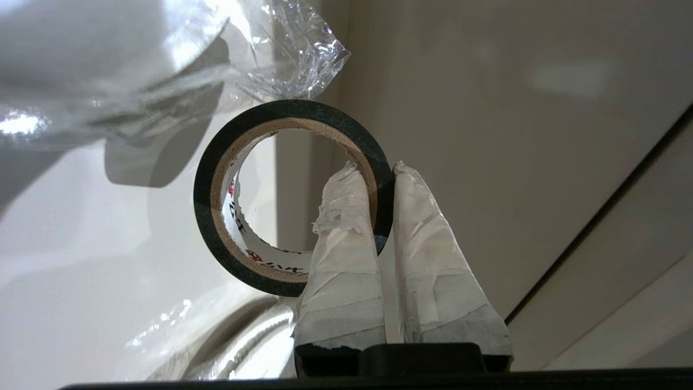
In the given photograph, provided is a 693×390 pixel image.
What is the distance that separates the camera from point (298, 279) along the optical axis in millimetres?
135

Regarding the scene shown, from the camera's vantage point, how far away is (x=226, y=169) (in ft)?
0.41

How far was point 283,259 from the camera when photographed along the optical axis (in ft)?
0.47

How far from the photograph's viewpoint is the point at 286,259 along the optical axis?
5.63 inches

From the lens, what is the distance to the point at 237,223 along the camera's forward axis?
0.14 meters

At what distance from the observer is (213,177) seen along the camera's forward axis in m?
0.12

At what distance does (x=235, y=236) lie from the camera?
0.13m

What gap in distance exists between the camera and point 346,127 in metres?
0.12
